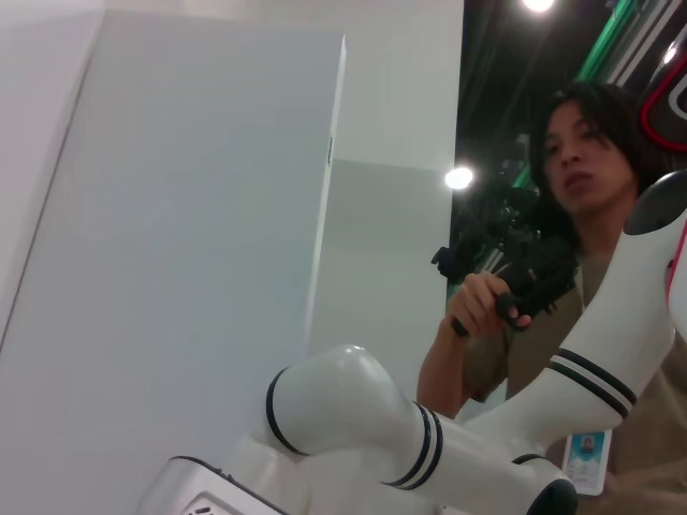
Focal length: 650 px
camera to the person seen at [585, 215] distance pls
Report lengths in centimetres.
107.4 cm

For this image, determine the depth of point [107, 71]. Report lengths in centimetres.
100.2 cm

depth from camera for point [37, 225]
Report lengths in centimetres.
89.2 cm

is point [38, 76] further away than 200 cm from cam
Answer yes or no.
No

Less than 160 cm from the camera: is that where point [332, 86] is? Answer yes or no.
Yes

